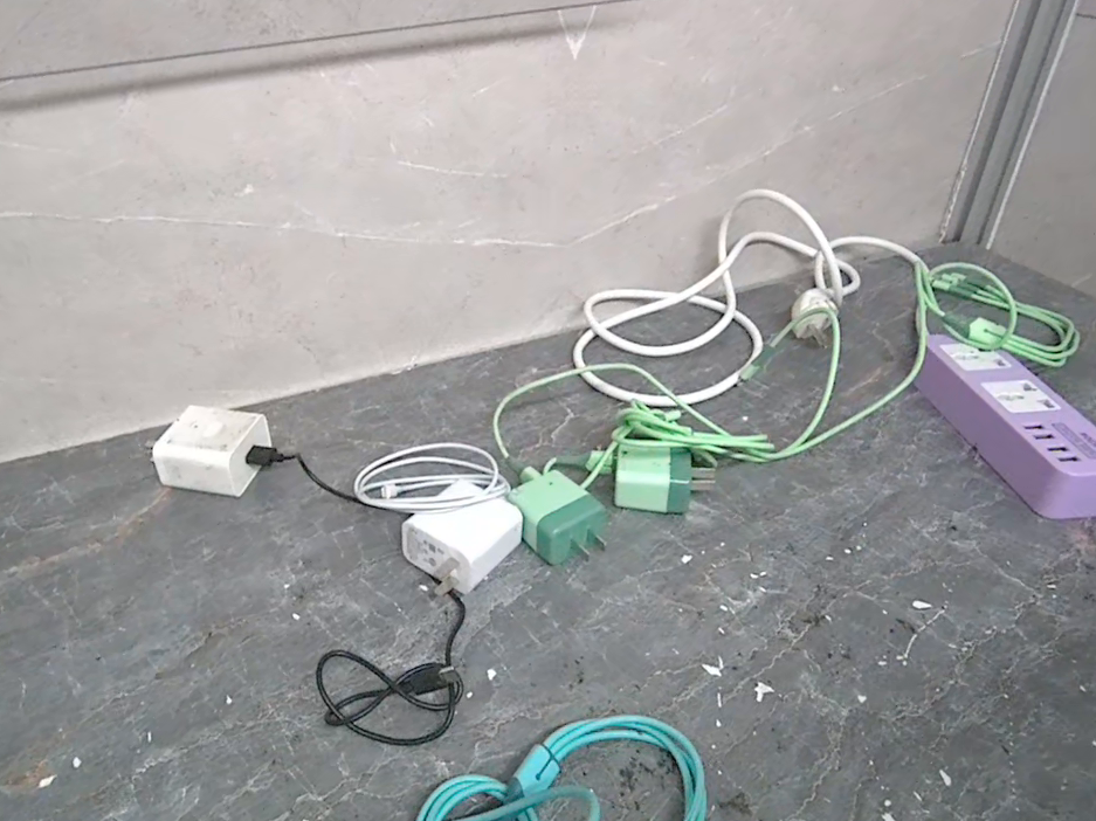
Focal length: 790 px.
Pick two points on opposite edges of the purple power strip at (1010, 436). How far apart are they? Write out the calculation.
Real span: about 6.2 cm
Edges: (989, 462), (1050, 390)
Span in the image = sqrt((1050 - 989)^2 + (462 - 390)^2) = 94 px
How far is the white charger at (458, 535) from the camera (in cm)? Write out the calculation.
Real span: about 5.9 cm
Edges: (423, 570), (498, 497)
Span in the image = sqrt((498 - 423)^2 + (570 - 497)^2) = 105 px
Depth = focal length * real span / span in the image = 790 * 5.9 / 105 = 44.4 cm
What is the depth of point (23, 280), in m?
0.532
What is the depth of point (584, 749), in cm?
36.7
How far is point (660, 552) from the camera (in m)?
0.462
